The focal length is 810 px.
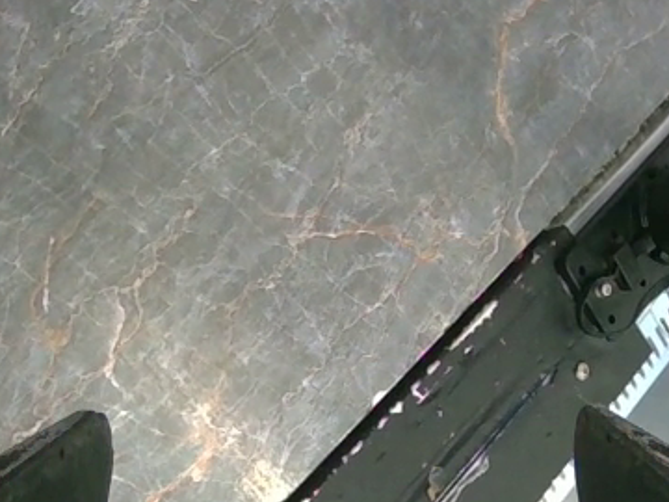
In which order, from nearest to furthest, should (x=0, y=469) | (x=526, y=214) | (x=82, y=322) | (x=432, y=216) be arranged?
(x=0, y=469) < (x=82, y=322) < (x=432, y=216) < (x=526, y=214)

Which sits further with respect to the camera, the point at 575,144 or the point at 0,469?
the point at 575,144

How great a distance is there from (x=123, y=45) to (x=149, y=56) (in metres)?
0.01

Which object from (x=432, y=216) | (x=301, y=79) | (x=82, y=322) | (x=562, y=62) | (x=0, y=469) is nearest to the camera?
(x=0, y=469)

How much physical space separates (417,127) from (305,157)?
0.252 feet

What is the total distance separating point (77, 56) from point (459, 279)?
238 mm

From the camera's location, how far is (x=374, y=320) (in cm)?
44.1

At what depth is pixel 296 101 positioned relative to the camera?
435mm

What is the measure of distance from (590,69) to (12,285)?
1.291 ft

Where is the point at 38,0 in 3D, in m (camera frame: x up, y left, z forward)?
(0.112, 0.134, 0.376)

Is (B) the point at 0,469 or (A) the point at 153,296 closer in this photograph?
(B) the point at 0,469

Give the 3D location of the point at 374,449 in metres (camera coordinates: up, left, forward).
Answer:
(-0.108, -0.022, 0.429)

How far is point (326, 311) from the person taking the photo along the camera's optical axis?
427 millimetres

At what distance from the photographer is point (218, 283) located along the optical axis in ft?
1.31

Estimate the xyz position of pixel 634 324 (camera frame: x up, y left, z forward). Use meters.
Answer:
(-0.050, -0.203, 0.536)

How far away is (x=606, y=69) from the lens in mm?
557

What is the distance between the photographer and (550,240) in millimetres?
513

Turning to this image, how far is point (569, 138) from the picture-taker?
532mm

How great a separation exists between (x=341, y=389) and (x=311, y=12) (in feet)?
0.67

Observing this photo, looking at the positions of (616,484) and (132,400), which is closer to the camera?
(616,484)

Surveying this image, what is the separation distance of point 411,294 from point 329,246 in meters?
0.06

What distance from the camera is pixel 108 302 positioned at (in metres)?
0.37

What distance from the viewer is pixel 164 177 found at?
39.4cm
